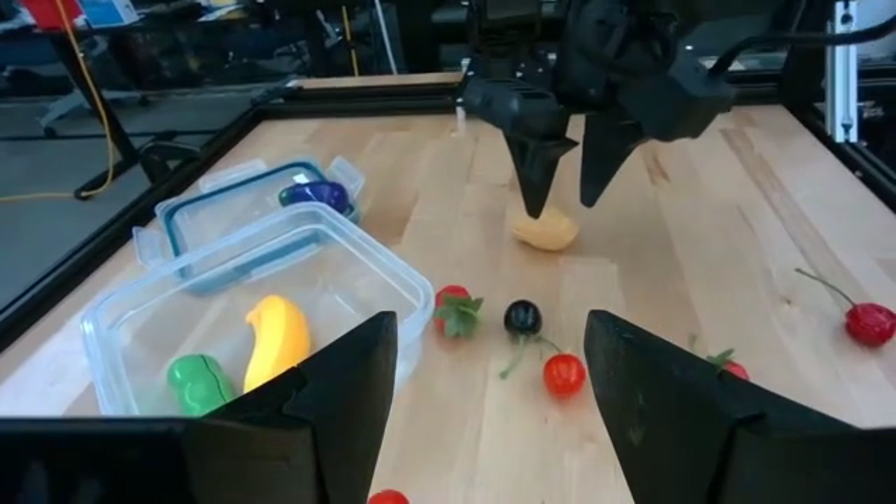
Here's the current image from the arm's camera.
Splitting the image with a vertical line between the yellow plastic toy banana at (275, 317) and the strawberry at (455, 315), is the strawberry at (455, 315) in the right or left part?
right
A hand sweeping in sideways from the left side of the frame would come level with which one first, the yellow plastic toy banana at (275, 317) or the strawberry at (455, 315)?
the yellow plastic toy banana
